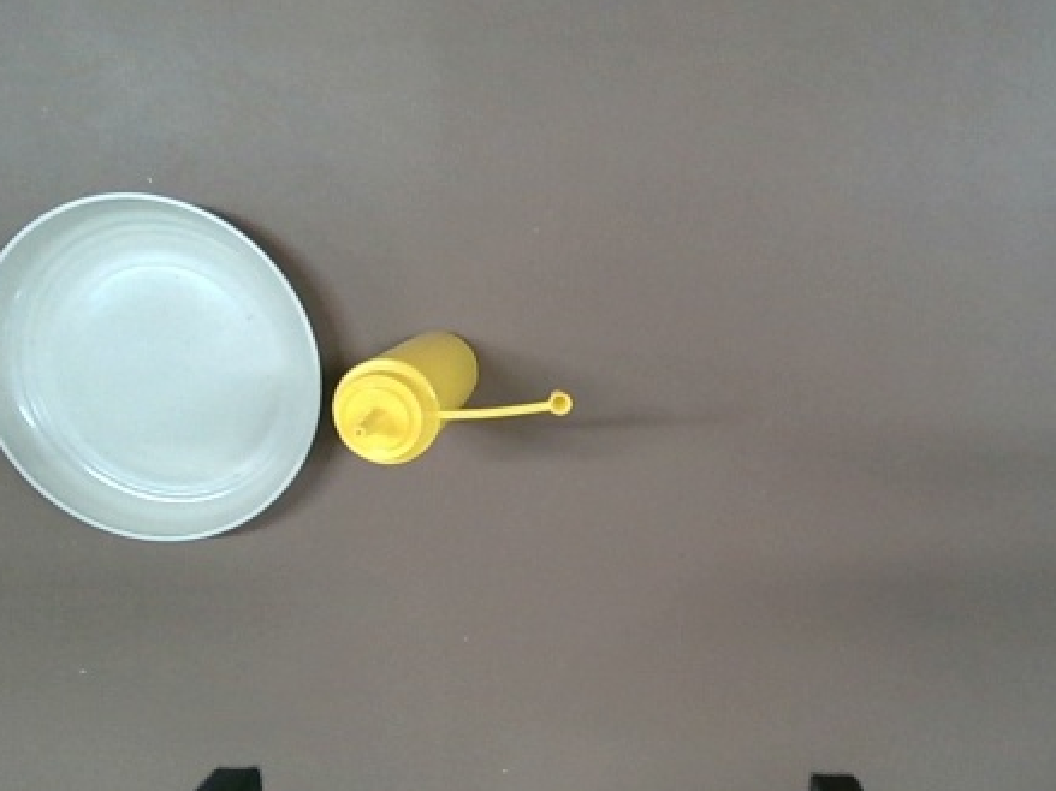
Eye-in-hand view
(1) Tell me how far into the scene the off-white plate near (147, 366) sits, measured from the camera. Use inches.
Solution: 21.2
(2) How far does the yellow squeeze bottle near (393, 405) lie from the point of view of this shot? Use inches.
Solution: 15.7
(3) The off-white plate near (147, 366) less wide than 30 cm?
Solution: Yes.
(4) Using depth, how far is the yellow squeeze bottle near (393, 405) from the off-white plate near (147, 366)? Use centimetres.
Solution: 22.7
